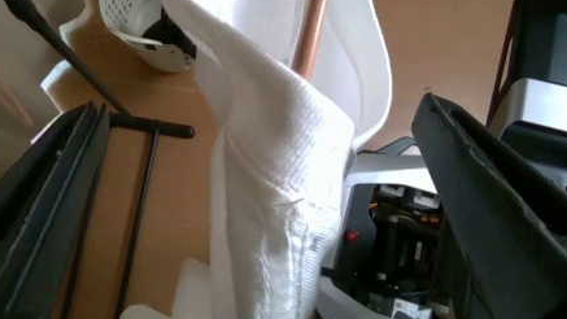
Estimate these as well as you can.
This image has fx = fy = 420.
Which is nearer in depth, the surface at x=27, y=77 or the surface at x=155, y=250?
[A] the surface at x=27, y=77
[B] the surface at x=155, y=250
[A]
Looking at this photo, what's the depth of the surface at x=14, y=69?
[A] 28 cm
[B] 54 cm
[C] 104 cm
[C]
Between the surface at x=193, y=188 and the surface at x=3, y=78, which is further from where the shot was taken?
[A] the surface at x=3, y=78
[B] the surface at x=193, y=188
[B]
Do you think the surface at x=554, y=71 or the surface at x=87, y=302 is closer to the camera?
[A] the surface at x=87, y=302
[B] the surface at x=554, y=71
[B]
